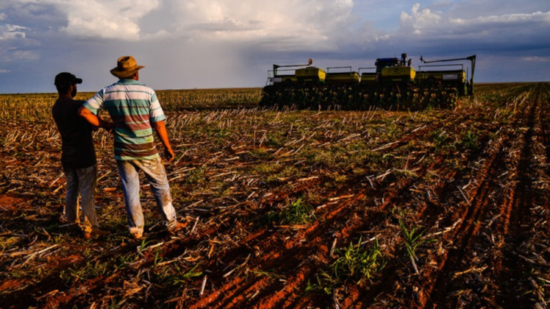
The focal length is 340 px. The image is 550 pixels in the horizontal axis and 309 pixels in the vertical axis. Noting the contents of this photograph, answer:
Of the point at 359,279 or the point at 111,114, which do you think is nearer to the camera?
the point at 359,279

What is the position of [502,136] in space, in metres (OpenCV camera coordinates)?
(6.92, -0.53, 10.24)

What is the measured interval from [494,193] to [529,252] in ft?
6.66

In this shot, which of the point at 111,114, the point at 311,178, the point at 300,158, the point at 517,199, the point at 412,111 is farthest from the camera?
the point at 412,111

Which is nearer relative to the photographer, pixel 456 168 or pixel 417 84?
pixel 456 168

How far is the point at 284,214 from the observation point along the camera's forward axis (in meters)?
4.90

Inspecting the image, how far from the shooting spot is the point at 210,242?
14.1 ft

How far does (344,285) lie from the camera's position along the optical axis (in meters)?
3.37

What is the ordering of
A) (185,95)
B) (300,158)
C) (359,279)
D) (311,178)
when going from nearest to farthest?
(359,279) → (311,178) → (300,158) → (185,95)

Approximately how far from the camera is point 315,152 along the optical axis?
29.7ft

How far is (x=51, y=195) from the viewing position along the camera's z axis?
6.36 meters

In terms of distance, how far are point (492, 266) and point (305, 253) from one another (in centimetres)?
203

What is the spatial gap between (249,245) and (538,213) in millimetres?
4151

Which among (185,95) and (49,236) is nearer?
(49,236)

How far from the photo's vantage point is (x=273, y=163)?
8.03m

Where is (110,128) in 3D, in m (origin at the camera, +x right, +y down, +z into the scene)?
(-2.06, -0.33, 4.21)

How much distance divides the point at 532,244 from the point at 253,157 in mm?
6105

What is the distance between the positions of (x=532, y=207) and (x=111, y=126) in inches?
241

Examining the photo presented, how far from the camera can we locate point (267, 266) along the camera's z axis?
3805 mm

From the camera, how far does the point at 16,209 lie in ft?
18.6

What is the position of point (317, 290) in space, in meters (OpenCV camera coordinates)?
(0.42, 1.35, 3.32)

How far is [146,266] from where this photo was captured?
3.84m

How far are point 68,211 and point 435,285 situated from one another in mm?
4751
